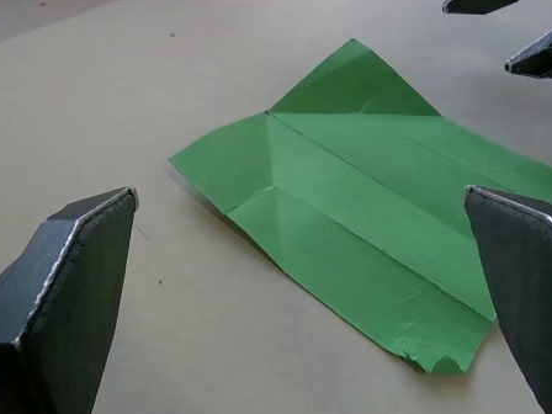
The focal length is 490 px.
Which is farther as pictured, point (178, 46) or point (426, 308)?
point (178, 46)

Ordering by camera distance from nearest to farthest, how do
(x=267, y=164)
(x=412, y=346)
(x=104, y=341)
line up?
(x=104, y=341) → (x=412, y=346) → (x=267, y=164)

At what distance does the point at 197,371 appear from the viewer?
6.38 inches

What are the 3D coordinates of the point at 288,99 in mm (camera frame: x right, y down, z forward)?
(7, -57, 254)

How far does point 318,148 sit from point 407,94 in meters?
0.064

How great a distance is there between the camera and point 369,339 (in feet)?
0.579

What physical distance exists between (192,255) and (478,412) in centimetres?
11.2

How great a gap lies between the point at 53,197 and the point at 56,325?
0.476 ft

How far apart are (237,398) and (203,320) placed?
29 mm

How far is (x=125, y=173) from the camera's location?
0.674ft

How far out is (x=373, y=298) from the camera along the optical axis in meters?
0.186

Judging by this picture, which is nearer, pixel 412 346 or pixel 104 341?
pixel 104 341

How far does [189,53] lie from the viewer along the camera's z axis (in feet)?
0.887

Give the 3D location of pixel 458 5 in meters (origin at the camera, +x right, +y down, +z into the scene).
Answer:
(0.107, -0.117, 0.276)

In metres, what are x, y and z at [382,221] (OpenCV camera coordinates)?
(0.045, 0.006, 0.210)

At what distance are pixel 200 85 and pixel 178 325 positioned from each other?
132 mm

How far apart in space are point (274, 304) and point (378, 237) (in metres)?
0.055

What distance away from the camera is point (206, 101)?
0.240 meters

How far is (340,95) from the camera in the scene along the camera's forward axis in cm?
25.8

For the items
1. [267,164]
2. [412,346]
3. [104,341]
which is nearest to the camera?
[104,341]

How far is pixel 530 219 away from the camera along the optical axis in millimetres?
81

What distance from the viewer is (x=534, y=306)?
0.080 metres

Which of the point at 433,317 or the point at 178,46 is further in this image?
the point at 178,46
